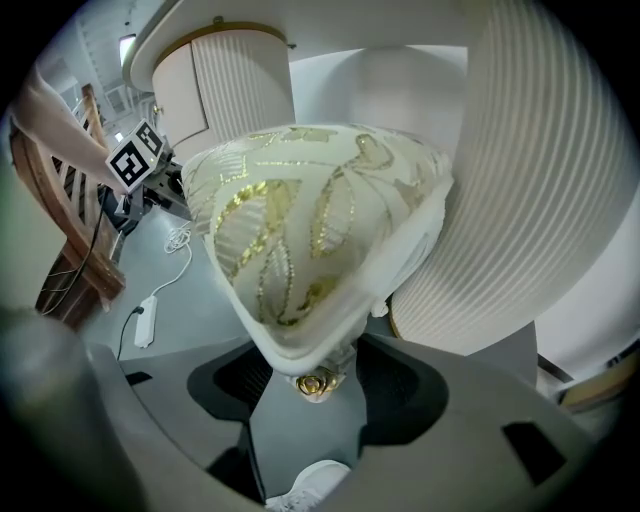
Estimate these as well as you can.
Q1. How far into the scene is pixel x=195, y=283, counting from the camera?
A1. Pixel x=195, y=283 sits about 55.9 cm away.

